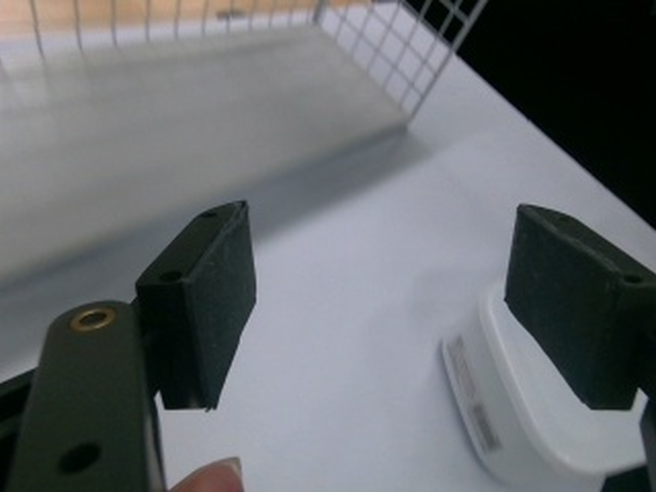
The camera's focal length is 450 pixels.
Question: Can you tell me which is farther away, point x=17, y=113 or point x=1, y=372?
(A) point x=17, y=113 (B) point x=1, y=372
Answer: A

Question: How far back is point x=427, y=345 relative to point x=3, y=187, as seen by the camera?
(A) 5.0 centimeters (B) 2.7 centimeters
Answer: A

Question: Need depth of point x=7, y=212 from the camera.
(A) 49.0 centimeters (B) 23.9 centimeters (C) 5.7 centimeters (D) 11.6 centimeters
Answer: B

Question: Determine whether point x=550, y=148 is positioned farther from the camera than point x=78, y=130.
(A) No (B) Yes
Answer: B

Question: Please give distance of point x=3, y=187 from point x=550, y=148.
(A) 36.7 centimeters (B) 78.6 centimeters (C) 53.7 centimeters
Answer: C

